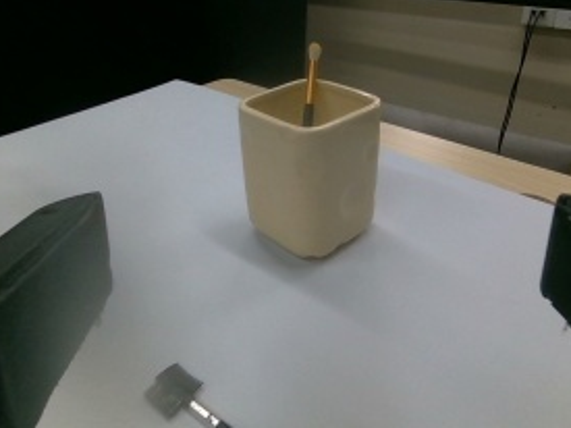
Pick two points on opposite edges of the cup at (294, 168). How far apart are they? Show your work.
Actual size ≈ 9.8 cm
Edge pixels: (243, 168), (376, 168)
Size in the image = 376 - 243 = 133 px
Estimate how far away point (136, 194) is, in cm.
43.6
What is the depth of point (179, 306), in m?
0.307
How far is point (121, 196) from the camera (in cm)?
43.3
